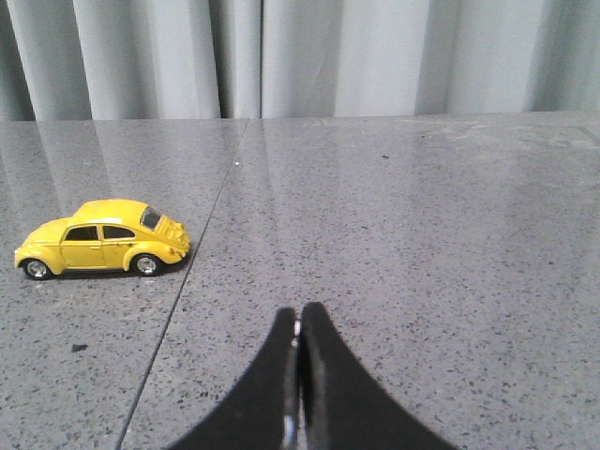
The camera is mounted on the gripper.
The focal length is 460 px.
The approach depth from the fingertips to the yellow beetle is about 6.6 inches.
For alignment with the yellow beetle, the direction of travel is left.
